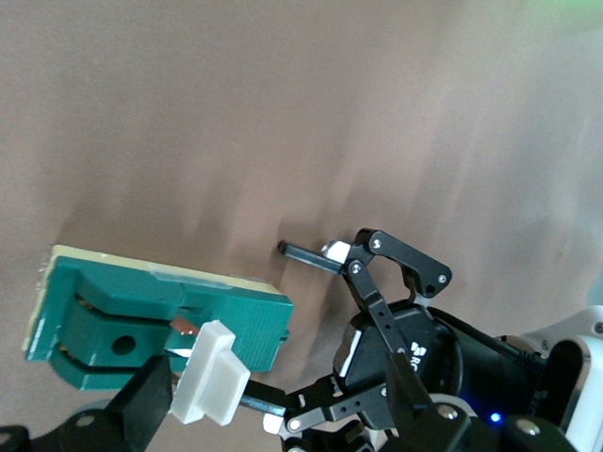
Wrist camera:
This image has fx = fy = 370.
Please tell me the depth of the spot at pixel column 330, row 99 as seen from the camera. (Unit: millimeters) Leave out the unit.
219
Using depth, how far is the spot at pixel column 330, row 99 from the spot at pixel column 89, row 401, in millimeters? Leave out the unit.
212
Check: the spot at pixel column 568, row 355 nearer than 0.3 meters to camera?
Yes.
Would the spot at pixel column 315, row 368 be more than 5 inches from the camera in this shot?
Yes.
